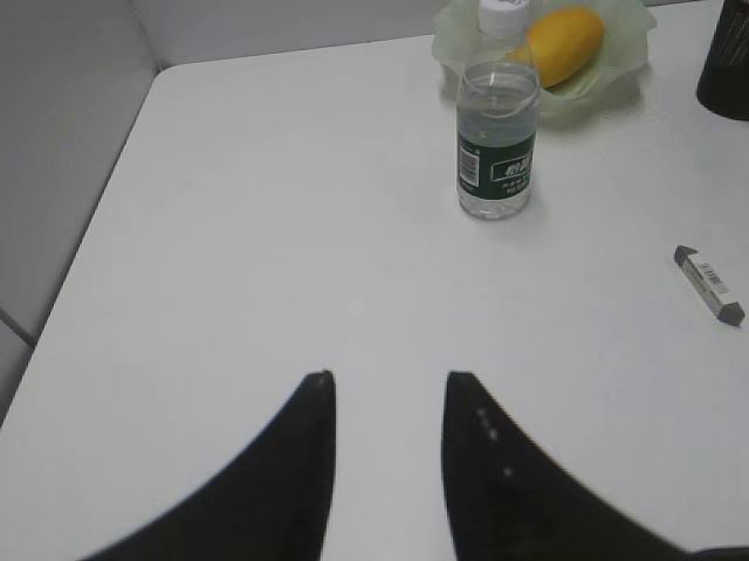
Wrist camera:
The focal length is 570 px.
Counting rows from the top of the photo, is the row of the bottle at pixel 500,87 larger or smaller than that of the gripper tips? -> smaller
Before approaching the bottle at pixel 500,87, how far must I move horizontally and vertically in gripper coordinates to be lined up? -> right: 8.1 centimeters, up: 4.5 centimeters
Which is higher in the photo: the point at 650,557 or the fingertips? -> the fingertips
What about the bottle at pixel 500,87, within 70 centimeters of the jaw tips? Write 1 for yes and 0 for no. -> 1
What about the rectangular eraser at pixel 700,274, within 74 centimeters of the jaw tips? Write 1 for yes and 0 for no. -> 1
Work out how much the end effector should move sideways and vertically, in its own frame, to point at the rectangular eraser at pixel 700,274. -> right: 21.8 centimeters, down: 7.6 centimeters
